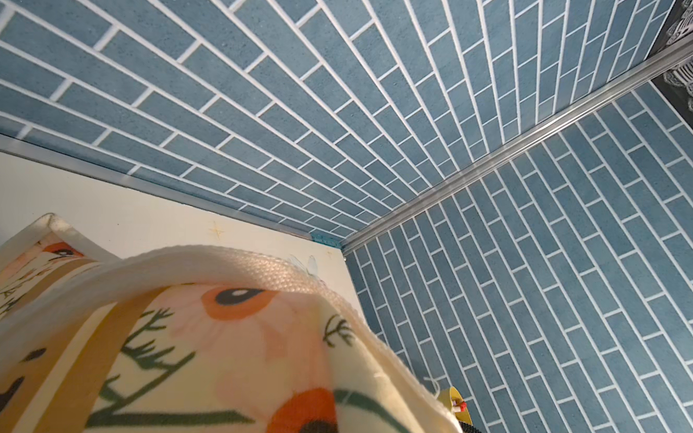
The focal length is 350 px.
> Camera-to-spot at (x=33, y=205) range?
0.371 m
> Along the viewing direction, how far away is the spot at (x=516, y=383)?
0.801 m
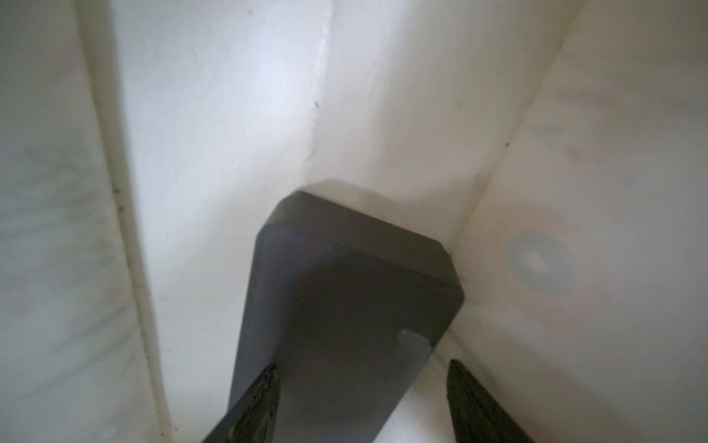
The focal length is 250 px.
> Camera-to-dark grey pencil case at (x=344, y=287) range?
0.084 m
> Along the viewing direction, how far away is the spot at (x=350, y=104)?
0.081 m
